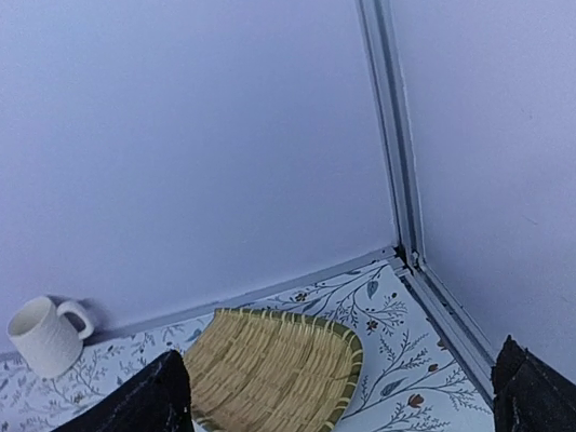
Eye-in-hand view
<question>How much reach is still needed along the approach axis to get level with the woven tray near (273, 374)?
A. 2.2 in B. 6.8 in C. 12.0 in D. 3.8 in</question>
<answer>B</answer>
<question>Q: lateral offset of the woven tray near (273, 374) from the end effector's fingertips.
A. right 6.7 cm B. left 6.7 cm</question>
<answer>B</answer>
